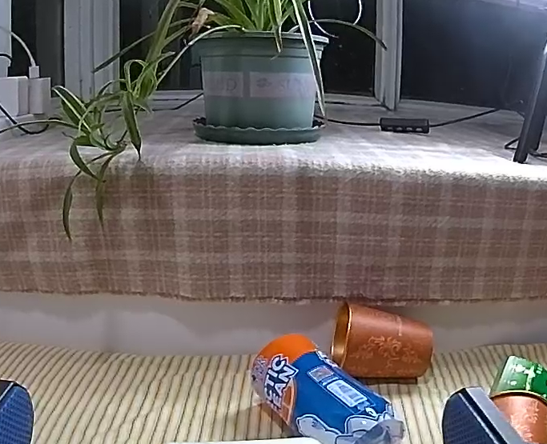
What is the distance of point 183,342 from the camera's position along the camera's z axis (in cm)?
47.2

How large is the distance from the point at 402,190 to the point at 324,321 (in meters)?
0.15

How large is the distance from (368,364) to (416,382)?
0.208 feet

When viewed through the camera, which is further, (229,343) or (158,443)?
(229,343)

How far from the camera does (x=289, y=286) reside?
45.2cm

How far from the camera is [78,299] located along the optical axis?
0.46 meters

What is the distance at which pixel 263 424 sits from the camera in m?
0.37

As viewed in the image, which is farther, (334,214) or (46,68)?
(46,68)

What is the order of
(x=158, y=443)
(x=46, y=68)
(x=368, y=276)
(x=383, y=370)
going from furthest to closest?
(x=46, y=68) > (x=368, y=276) > (x=383, y=370) > (x=158, y=443)

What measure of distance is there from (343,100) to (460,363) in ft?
2.76

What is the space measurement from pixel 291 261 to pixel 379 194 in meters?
0.10

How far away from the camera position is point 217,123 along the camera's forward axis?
0.52m

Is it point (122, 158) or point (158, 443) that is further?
point (122, 158)

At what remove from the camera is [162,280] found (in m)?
0.45

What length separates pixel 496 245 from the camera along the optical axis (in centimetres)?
45.0

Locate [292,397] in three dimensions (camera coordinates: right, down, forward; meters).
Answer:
(0.015, 0.125, 0.338)

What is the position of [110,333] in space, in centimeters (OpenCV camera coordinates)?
(-16.3, 11.1, 46.6)

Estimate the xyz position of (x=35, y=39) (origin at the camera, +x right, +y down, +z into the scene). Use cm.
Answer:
(-51.6, -41.2, 94.7)

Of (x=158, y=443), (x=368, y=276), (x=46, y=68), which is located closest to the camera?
(x=158, y=443)

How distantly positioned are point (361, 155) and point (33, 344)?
0.39 metres

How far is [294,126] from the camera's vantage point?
52.2cm

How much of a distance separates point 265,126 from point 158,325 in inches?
9.04

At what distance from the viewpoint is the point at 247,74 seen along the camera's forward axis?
1.606 feet
